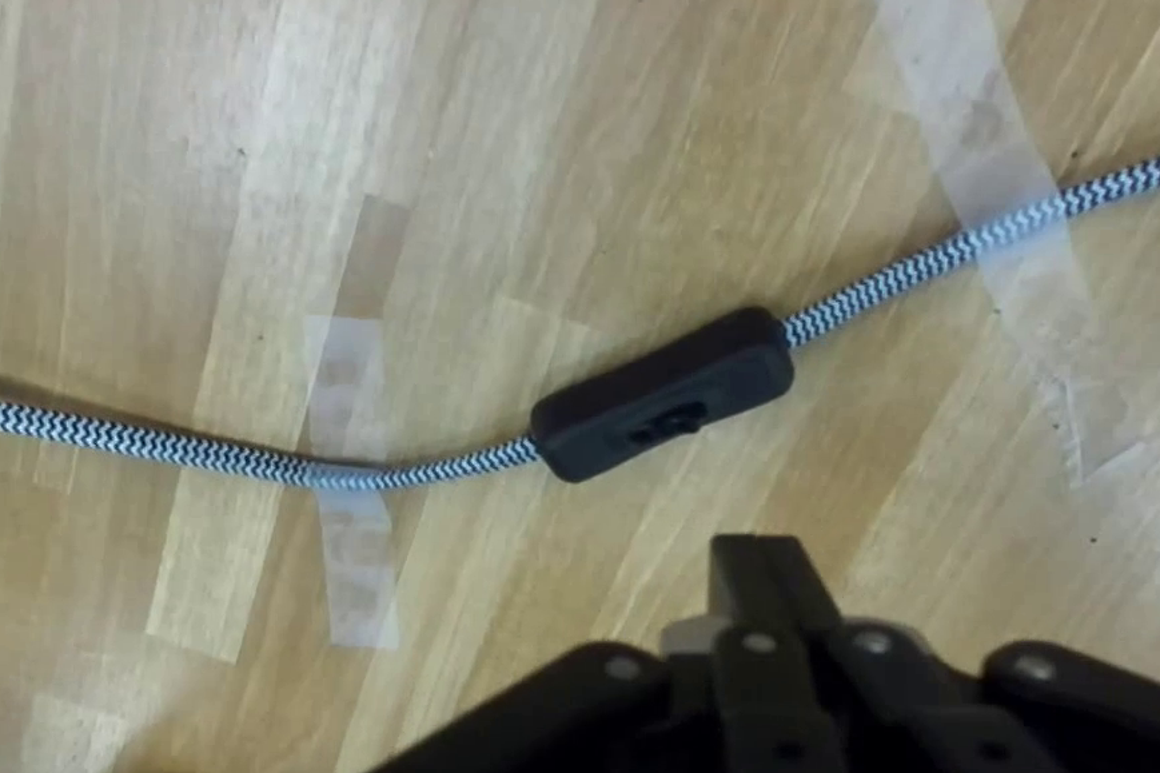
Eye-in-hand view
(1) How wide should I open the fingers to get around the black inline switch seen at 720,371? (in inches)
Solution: About 0.8 in, judging by the image.
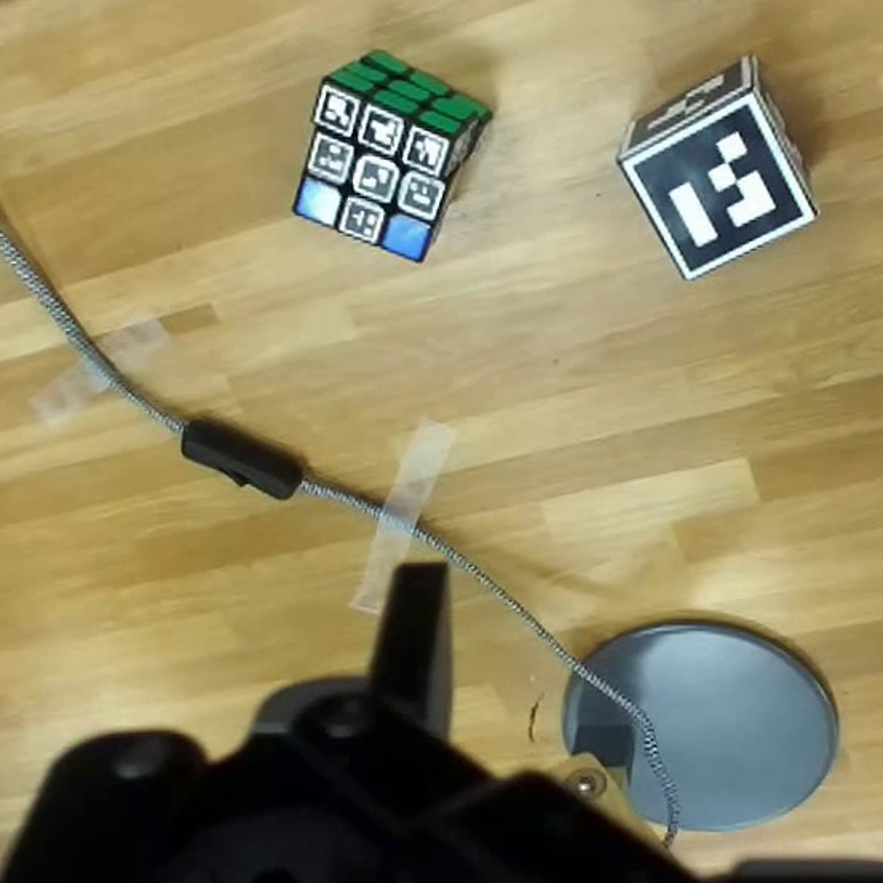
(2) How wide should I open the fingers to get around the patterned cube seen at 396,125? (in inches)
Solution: About 2.3 in, judging by the image.
